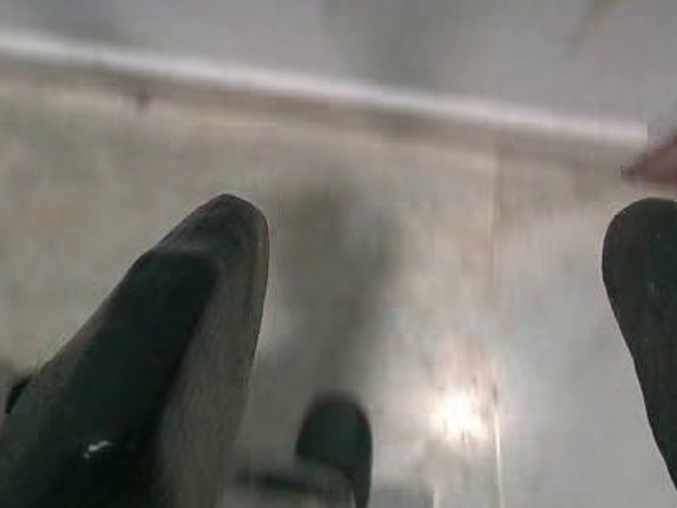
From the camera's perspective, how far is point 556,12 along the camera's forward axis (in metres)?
0.405

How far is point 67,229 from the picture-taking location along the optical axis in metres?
0.688

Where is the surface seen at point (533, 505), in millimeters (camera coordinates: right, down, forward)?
(185, 236, 638)

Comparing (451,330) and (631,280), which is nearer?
(631,280)

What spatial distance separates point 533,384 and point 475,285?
0.360 ft

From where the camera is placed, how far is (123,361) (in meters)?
0.064

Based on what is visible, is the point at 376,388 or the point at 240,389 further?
the point at 376,388

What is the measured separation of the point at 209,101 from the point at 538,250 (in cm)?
35.8

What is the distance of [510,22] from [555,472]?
0.427 m

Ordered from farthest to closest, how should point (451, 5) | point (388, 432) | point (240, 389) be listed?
point (388, 432), point (451, 5), point (240, 389)

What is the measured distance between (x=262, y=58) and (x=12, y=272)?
343 mm

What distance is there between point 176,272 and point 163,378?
0.049 ft

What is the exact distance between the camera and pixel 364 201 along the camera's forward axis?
671 mm

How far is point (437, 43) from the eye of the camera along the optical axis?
47.2 cm

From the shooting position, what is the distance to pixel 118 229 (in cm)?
68.4

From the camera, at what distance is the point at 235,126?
68.0cm

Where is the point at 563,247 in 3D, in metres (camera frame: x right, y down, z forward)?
(0.226, -0.007, 0.657)

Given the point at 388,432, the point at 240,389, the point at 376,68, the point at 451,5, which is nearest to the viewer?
the point at 240,389

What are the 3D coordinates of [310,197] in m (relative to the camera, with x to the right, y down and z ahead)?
(-0.027, -0.057, 0.673)

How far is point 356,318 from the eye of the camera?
66.7 cm

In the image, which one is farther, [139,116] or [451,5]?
[139,116]

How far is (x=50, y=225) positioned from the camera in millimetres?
689

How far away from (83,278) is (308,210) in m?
0.233
